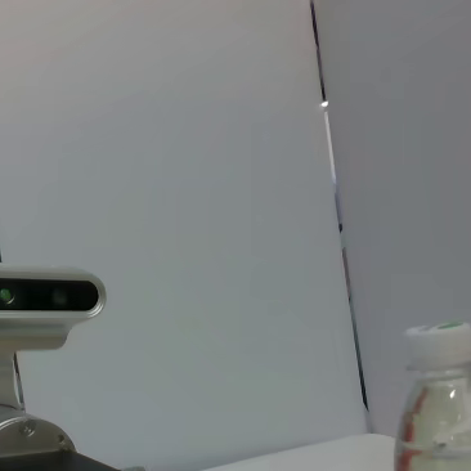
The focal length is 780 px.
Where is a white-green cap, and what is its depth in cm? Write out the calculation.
Position in the image: (443, 346)
Edge pixels: (438, 325), (445, 367)
Apparent size = sqrt((445 - 438)^2 + (367 - 325)^2) = 43 px
Real size: about 2.0 cm
Distance from the camera = focal length * real size / apparent size = 780 * 2.0 / 43 = 36.3 cm
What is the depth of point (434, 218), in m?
0.781
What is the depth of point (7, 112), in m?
0.827
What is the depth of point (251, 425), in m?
0.908
